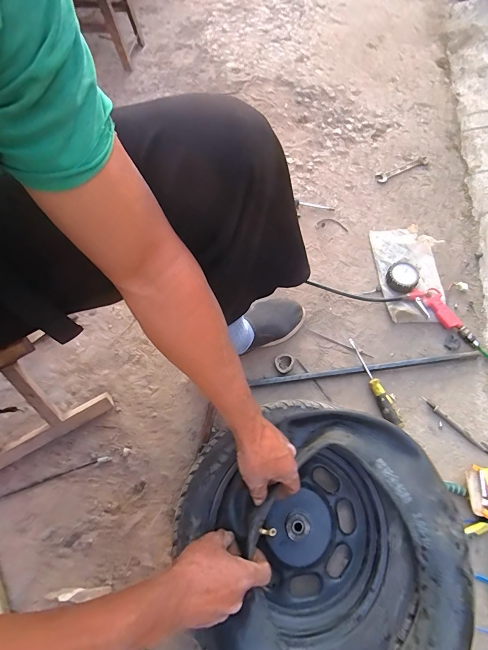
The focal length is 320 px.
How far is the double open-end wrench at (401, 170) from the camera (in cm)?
95.6
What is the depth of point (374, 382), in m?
0.65
